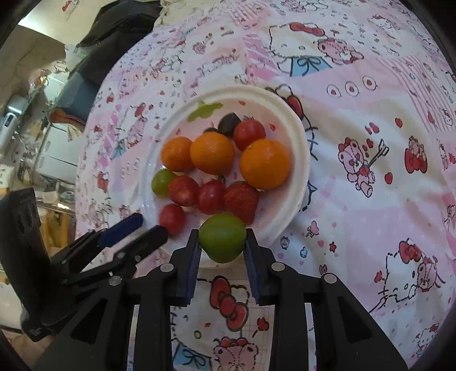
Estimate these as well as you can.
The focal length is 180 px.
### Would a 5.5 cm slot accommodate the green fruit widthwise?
Yes.

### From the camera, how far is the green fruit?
10.4 cm.

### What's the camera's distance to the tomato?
17.4 cm.

